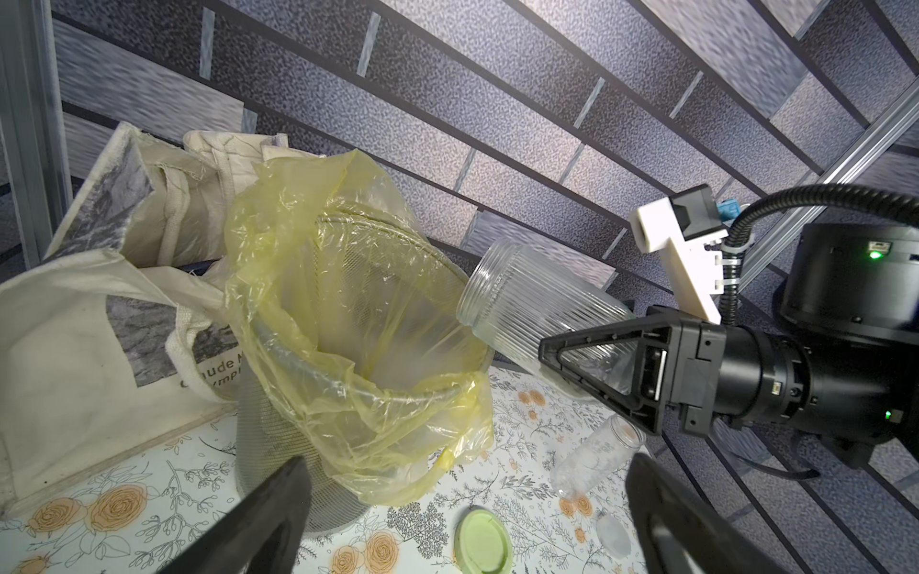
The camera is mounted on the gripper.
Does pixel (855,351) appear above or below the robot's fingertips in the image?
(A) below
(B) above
B

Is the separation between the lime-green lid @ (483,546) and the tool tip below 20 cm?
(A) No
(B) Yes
A

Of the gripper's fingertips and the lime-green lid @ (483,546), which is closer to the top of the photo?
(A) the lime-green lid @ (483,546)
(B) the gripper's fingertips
B

